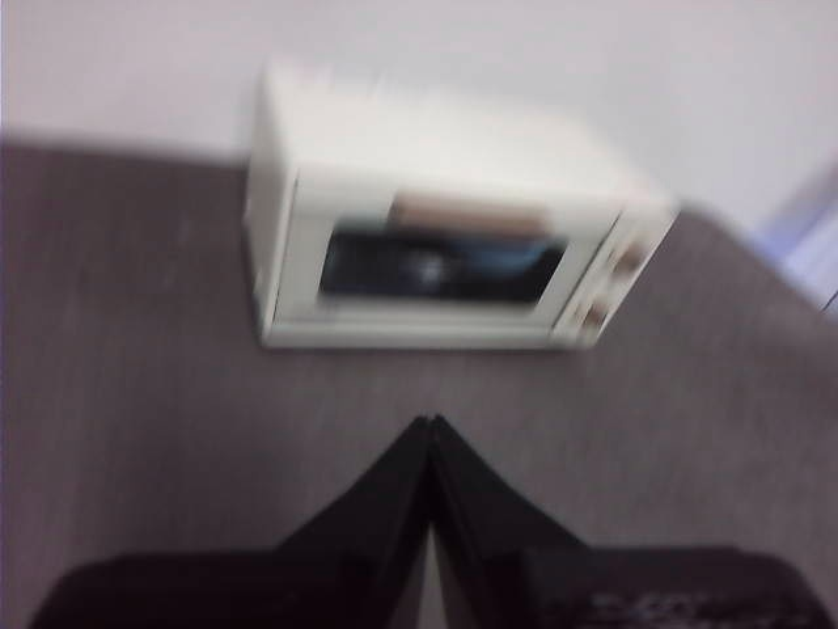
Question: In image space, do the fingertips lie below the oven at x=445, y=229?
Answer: yes

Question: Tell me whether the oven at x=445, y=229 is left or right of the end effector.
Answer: right

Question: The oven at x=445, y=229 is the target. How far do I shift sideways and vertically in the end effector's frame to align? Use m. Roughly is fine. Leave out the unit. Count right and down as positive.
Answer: [0.01, 0.03]

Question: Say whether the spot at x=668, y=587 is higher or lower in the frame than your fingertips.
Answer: lower

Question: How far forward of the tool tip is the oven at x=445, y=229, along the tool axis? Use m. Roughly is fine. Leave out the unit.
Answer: 0.38

